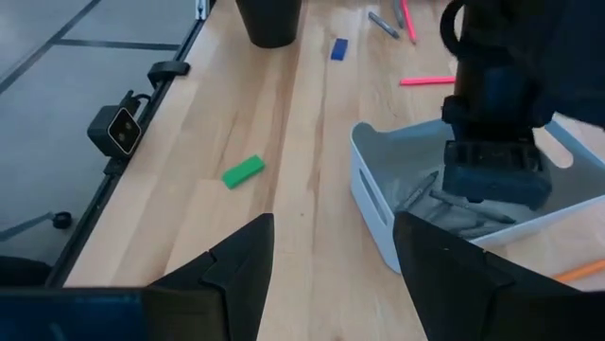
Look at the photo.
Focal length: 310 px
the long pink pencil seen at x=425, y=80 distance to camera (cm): 44.4
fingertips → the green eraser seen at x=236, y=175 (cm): 25.4
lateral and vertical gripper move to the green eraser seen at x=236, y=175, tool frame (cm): 8.7 to the left, then 7.1 down
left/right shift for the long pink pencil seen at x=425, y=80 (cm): 16.7 to the right
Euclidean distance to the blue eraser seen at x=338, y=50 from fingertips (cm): 44.0
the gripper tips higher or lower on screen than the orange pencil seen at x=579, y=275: higher
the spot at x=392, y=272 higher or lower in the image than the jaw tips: lower
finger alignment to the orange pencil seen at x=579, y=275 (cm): 24.2 to the right, then 13.1 down
